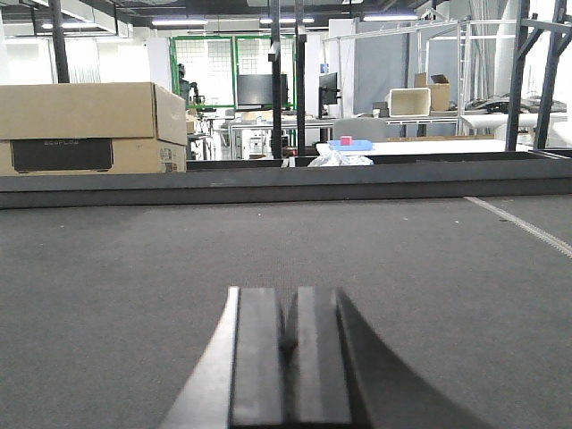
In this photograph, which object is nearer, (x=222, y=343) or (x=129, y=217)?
(x=222, y=343)

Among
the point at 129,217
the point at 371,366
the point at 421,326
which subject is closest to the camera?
the point at 371,366

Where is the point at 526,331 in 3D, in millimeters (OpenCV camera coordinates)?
(247, 135, 456)

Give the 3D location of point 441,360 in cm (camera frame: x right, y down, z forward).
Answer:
(14.3, 14.8, 40.9)

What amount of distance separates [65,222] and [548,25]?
6.376 ft

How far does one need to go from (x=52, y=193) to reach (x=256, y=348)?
1.140m

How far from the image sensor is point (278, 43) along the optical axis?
78.11 inches

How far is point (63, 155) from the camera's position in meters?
1.088

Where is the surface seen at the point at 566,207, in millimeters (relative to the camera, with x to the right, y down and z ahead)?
(579, 17, 919)

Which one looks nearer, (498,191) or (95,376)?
(95,376)

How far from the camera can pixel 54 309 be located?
21.46 inches

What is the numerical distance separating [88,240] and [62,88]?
1.452ft

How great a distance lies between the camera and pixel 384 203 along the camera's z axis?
3.320 ft

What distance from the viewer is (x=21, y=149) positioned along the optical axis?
3.555 feet

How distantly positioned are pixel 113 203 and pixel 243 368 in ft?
3.545

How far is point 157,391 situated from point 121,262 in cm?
35.9

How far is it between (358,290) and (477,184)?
0.663 metres

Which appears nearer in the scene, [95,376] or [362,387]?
[362,387]

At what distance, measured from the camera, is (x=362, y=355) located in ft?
0.285

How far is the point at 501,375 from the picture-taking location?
38.4cm

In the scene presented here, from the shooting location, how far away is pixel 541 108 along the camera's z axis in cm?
210.1

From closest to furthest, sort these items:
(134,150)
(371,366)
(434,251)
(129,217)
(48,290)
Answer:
(371,366)
(48,290)
(434,251)
(129,217)
(134,150)

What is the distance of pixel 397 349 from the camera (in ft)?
1.417
